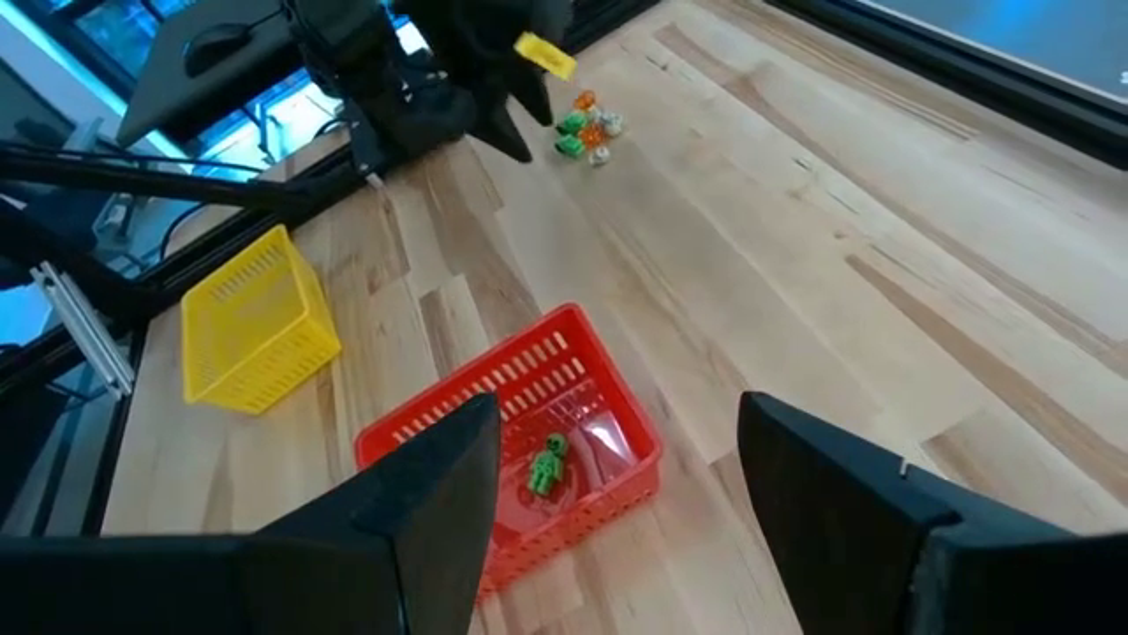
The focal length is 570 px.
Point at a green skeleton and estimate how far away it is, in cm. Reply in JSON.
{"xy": [547, 475], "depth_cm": 31.5}
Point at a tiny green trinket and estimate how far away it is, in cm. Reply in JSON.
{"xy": [570, 147], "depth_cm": 49.9}
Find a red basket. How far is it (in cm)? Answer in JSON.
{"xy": [550, 373], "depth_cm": 34.6}
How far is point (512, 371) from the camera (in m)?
0.336
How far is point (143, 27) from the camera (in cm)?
285.5
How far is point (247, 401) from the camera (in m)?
0.442
